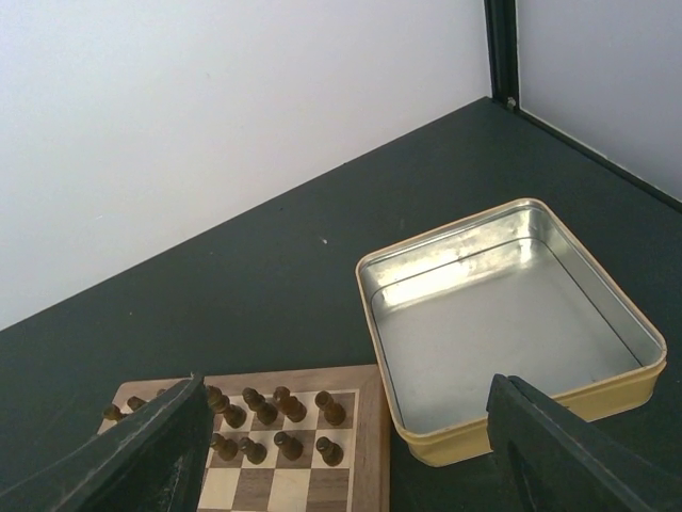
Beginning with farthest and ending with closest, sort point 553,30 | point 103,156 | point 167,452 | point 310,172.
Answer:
1. point 310,172
2. point 103,156
3. point 553,30
4. point 167,452

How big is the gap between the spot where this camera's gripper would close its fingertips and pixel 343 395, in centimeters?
26.1

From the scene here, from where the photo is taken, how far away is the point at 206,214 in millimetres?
661

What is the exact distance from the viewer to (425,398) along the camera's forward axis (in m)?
0.343

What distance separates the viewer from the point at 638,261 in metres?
0.367

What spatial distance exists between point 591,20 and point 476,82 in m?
0.208

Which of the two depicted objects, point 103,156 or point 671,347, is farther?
point 103,156

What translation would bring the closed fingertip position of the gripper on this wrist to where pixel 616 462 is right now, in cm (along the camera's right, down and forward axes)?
(3.6, -0.5, -3.9)

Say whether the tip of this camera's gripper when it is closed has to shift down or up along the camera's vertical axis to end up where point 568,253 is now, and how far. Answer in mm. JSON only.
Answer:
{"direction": "up", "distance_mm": 37}

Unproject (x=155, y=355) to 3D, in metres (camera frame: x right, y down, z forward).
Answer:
(-0.213, 0.116, 0.488)

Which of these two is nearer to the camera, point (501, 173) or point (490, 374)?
point (490, 374)

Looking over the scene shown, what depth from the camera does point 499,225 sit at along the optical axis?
0.397 m

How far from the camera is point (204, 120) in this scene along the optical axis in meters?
0.570

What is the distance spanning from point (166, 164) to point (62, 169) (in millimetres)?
134

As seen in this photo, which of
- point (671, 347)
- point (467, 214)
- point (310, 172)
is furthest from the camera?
point (310, 172)

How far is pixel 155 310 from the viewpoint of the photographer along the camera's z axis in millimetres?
545

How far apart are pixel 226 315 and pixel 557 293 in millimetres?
352

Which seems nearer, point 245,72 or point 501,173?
point 501,173

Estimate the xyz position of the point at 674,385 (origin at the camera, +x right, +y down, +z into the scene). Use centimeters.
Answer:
(23.7, 9.0, 29.0)

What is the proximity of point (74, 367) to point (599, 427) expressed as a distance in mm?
568

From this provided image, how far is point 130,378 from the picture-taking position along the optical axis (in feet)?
1.563

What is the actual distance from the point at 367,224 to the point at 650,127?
32.1cm

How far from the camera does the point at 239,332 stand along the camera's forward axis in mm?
467

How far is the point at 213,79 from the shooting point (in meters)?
0.541

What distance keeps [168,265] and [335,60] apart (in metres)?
0.373

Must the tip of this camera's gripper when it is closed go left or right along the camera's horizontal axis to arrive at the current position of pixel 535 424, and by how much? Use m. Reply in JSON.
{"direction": "right", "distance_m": 0.032}

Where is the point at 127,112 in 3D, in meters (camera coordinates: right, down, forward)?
(-0.272, -0.188, 0.536)
